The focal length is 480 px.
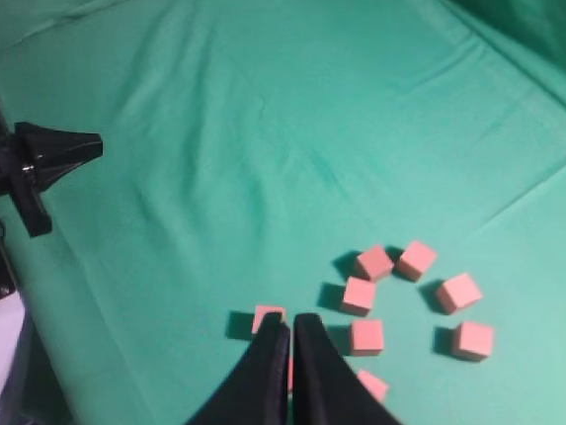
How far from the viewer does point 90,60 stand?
29.70 inches

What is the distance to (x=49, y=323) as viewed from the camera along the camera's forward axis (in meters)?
0.536

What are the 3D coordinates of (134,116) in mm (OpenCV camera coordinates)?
(-210, -137, 691)

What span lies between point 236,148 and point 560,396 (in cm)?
46.9

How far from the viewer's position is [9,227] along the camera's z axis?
59.6cm

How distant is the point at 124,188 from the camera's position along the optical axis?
625 millimetres

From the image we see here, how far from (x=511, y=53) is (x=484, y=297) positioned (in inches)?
16.36

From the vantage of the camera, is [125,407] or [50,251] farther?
[50,251]

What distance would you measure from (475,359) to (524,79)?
0.443 metres

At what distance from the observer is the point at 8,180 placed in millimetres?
439

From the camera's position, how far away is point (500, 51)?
752 mm

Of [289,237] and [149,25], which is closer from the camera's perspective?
[289,237]

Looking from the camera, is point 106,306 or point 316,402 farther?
point 106,306

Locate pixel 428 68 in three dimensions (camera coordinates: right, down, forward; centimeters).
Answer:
(22.1, -21.9, 73.4)

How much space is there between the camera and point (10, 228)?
595 millimetres

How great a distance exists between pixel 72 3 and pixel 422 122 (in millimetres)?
588

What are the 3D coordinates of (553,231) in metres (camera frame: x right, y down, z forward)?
(0.331, 0.023, 0.591)

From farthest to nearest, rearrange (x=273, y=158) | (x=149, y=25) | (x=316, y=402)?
1. (x=149, y=25)
2. (x=273, y=158)
3. (x=316, y=402)

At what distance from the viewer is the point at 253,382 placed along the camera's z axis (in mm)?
85

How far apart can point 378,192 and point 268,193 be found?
0.466 ft

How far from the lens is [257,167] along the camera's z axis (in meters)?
0.640

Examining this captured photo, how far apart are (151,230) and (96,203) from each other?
0.085 meters

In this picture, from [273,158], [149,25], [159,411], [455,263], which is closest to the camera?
[159,411]
